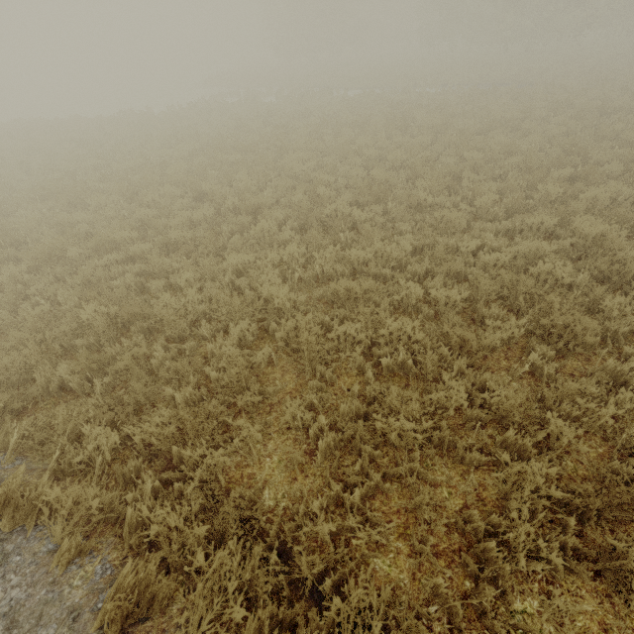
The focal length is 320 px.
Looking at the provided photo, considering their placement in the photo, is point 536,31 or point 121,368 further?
point 536,31

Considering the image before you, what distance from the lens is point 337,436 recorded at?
144 inches

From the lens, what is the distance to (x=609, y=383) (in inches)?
160

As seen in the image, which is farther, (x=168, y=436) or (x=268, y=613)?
(x=168, y=436)

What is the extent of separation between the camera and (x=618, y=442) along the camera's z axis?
349cm

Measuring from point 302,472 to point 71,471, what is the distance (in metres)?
2.75

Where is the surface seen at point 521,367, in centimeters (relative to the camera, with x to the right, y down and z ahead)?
(294, 72, 455)

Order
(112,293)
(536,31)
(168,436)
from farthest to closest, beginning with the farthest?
1. (536,31)
2. (112,293)
3. (168,436)

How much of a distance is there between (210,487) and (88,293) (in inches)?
167

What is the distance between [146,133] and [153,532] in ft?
61.5

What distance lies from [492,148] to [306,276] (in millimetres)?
8657

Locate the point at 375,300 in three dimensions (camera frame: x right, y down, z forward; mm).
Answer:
(1037, -288, 5578)

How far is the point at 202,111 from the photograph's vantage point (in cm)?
2002

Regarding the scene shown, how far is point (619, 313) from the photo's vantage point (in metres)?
4.68

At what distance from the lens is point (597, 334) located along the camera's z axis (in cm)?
456

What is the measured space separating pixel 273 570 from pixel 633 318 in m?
5.70

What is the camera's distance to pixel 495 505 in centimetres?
330

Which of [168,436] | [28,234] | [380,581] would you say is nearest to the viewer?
[380,581]

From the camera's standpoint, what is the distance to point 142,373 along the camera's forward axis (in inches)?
189

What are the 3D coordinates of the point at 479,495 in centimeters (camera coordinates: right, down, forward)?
(174, 190, 338)

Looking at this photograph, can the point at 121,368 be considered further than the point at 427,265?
No

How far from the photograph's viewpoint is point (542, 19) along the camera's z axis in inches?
1088
